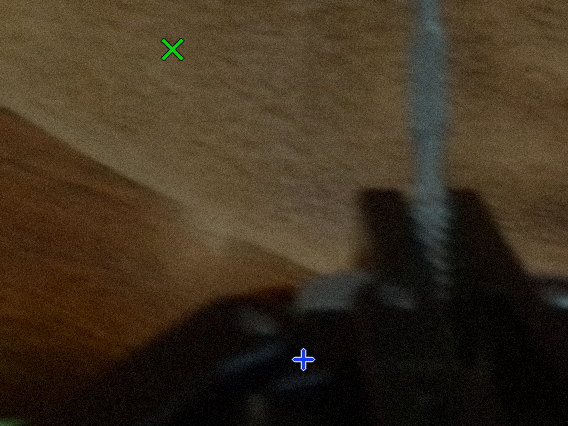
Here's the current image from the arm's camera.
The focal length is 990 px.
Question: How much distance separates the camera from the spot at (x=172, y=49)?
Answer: ~0.225 meters

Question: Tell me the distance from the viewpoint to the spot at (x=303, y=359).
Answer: ~0.121 meters

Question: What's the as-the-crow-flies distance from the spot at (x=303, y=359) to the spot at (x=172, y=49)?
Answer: ~0.121 meters

